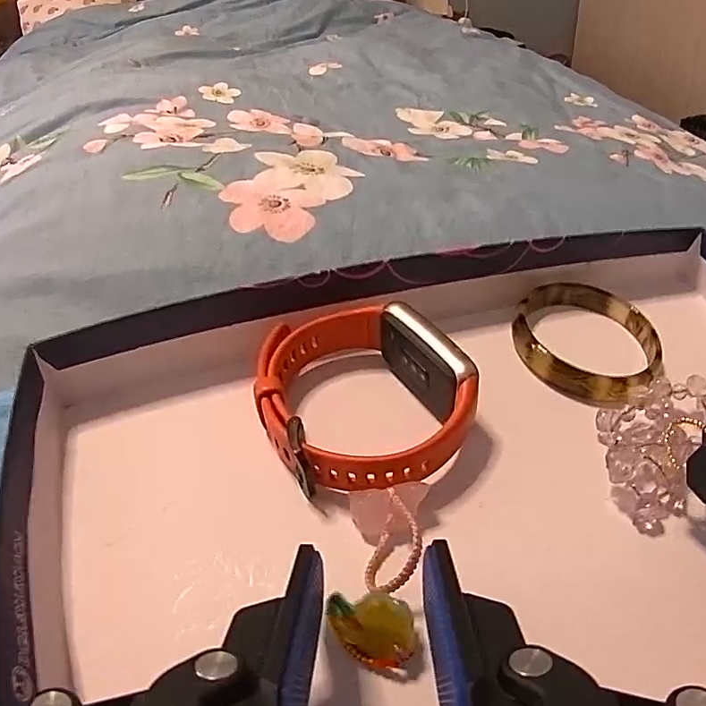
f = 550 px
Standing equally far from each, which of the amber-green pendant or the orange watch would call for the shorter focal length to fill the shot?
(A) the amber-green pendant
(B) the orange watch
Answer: B
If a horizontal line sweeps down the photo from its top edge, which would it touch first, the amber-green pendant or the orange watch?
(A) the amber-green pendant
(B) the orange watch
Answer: B
